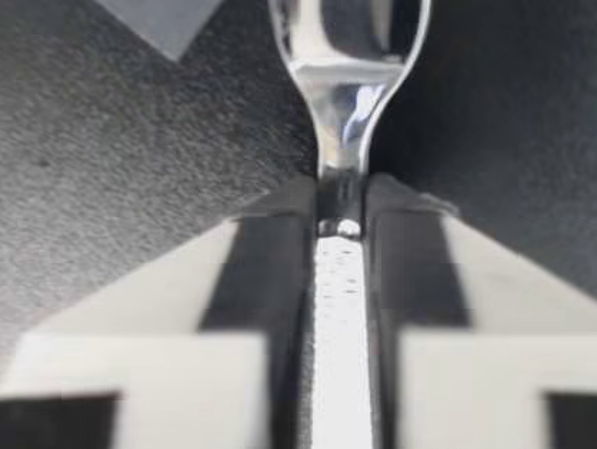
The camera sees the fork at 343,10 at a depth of 12.9 cm.
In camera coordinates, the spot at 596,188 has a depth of 15.6 cm.
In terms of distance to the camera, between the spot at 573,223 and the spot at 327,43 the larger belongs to the spot at 573,223.
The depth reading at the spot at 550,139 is 15.3 cm.
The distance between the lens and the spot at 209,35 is 15.2 cm.
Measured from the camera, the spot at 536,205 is 15.9 cm away.
